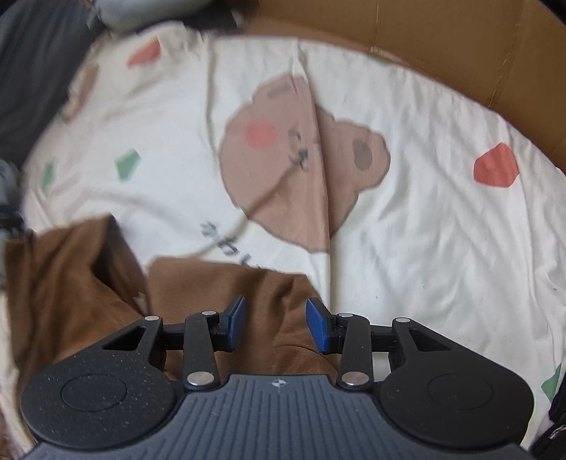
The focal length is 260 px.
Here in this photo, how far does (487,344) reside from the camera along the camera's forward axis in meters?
0.163

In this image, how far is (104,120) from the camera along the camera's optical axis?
0.341 meters

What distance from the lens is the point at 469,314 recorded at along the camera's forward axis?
0.177 meters

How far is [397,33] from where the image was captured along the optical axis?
28.5cm

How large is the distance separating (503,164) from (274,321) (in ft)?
0.961

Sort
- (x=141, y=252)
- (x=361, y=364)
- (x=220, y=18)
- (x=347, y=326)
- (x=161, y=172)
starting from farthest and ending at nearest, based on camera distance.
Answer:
(x=220, y=18) → (x=161, y=172) → (x=141, y=252) → (x=347, y=326) → (x=361, y=364)

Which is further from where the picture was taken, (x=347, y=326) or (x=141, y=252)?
(x=141, y=252)

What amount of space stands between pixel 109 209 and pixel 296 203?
21.8 centimetres

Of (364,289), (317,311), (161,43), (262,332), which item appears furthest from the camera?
(161,43)

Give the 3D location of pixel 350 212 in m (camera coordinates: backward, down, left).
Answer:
(-0.230, -0.023, -0.061)

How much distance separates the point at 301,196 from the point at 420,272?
4.88 inches

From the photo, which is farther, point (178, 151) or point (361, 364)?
point (178, 151)

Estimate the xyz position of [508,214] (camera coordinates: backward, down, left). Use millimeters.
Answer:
(-196, -25, -230)

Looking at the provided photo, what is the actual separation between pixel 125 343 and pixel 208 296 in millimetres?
107

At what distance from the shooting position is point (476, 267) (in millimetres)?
190

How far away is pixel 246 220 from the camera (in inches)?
9.65

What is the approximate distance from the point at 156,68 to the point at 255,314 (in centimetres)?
43.1

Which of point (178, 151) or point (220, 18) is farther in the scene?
point (220, 18)

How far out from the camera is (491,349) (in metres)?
0.160

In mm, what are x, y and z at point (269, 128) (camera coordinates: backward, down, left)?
(-279, -121, 11)

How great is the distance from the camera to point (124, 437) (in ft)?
0.115

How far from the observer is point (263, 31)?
1.355 feet

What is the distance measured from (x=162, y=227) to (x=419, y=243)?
0.782 ft
